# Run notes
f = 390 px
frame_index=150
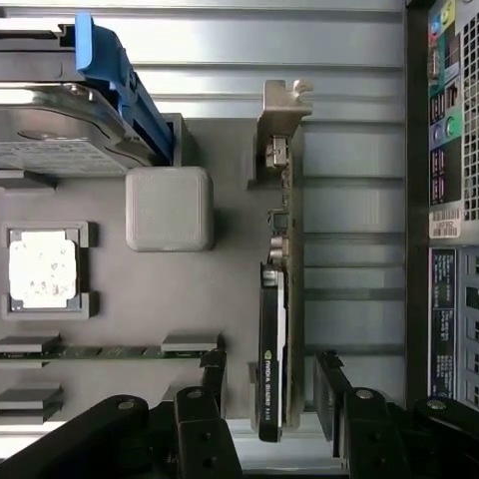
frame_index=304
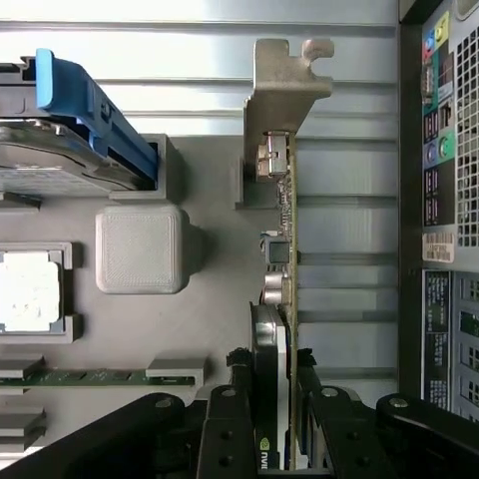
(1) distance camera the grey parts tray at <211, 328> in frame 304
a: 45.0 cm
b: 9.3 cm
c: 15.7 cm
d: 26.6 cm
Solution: d
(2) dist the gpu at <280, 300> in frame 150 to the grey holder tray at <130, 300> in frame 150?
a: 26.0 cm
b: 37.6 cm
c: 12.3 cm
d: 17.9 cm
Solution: c
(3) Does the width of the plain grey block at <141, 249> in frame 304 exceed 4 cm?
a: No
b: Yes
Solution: a
